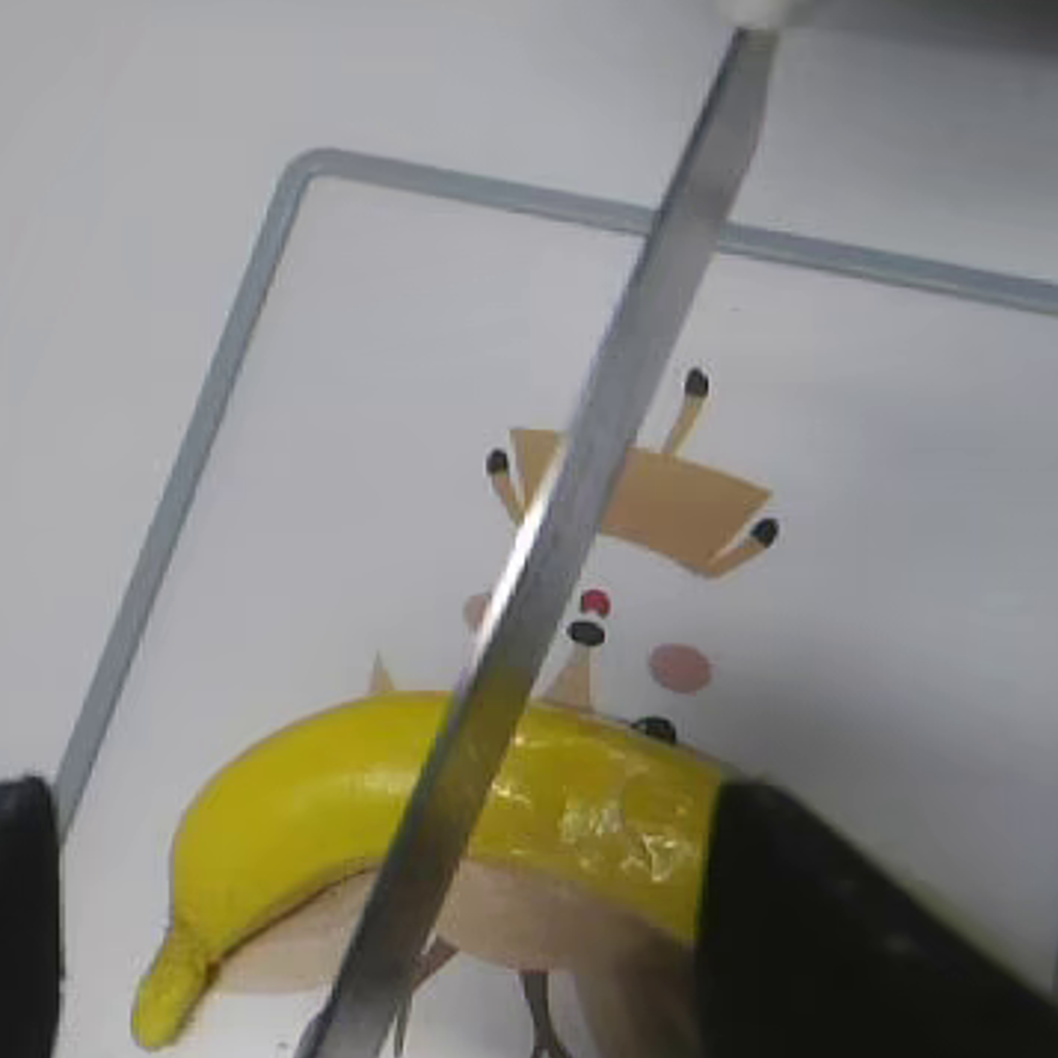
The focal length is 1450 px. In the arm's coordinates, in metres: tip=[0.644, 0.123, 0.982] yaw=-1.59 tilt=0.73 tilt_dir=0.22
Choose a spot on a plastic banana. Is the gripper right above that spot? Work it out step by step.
Plastic banana: at (600, 807)
Spot straight below the gripper: (554, 980)
Error right in the picture ~ 0.011 m
Error up in the picture ~ 0.031 m
Picture right, in the arm's axes = (cos(yaw), sin(yaw)) = (cos(-1.59), sin(-1.59)) = (-0.019, -1.000)
Picture up, in the arm's axes = (-sin(yaw), cos(yaw)) = (1.000, -0.019)
Move = error right * picture right + error up * picture up = 0.011 * (-0.019, -1.000) + 0.031 * (1.000, -0.019) = (0.031, -0.012) m
Target = tip + move = (0.644, 0.123) + (0.031, -0.012) = (0.675, 0.111) m
Length of the move = sqrt(0.031**2 + (-0.012)**2) = 0.033 m
Lined up (within 0.02 m)? 0.033 >= 0.02, so no
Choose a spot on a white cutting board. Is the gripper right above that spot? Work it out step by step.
White cutting board: at (911, 659)
Spot straight below the gripper: (554, 980)
Error right in the picture ~ 0.075 m
Error up in the picture ~ 0.063 m
Picture right, in the arm's axes = (cos(yaw), sin(yaw)) = (cos(-1.59), sin(-1.59)) = (-0.019, -1.000)
Picture up, in the arm's axes = (-sin(yaw), cos(yaw)) = (1.000, -0.019)
Move = error right * picture right + error up * picture up = 0.075 * (-0.019, -1.000) + 0.063 * (1.000, -0.019) = (0.062, -0.076) m
Target = tip + move = (0.644, 0.123) + (0.062, -0.076) = (0.706, 0.047) m
Length of the move = sqrt(0.062**2 + (-0.076)**2) = 0.098 m
Lined up (within 0.02 m)? 0.098 >= 0.02, so no
